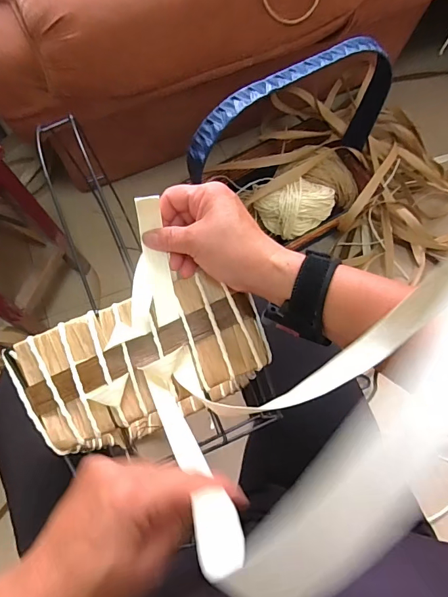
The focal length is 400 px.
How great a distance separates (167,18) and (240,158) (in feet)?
1.301

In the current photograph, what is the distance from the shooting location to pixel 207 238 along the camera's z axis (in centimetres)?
32.2

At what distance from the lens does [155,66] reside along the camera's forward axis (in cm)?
68.8

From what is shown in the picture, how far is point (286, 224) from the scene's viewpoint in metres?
0.868

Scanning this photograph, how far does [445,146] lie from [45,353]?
48.92 inches

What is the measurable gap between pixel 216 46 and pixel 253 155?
12.70 inches

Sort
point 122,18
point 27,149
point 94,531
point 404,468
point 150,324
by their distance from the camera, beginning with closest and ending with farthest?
point 404,468 < point 94,531 < point 150,324 < point 122,18 < point 27,149

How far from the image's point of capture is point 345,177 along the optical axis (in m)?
0.975

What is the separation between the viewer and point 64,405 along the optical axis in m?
0.346

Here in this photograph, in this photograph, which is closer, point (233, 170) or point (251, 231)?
point (251, 231)

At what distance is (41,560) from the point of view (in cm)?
22.6

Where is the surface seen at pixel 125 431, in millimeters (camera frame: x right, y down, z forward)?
(-86, 116, 353)

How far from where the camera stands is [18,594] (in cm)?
21.9

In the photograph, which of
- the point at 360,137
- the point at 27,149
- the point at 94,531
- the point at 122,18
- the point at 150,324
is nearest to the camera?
the point at 94,531

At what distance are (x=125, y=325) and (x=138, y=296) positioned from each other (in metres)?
0.029

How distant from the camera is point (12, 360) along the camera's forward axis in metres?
0.357

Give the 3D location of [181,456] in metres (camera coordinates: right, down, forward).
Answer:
(-0.034, 0.125, 0.321)

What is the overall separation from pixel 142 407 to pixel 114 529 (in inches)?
5.17

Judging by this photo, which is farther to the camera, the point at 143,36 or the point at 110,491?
the point at 143,36

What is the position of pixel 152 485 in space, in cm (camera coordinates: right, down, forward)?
(-4.1, 10.8, 23.3)

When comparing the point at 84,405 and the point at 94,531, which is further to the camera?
the point at 84,405

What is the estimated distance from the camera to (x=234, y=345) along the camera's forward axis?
364mm

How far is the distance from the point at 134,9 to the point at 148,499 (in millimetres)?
688
